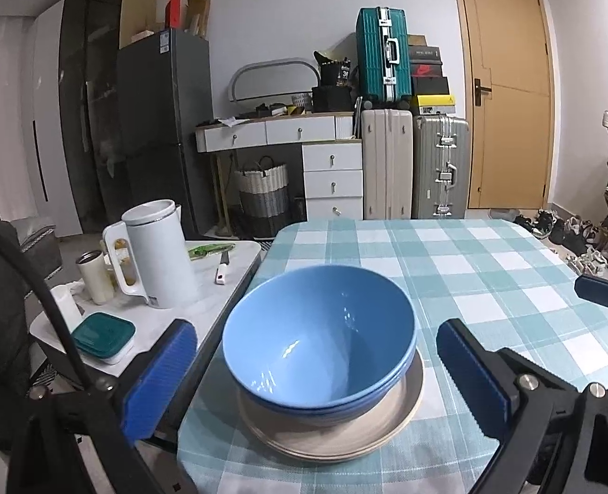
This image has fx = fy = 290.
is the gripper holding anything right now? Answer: no, nothing yet
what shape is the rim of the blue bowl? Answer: the rim of the blue bowl is round.
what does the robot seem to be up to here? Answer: stacking or picking up dishes
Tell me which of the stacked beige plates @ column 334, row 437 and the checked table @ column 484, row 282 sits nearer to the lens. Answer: The stacked beige plates
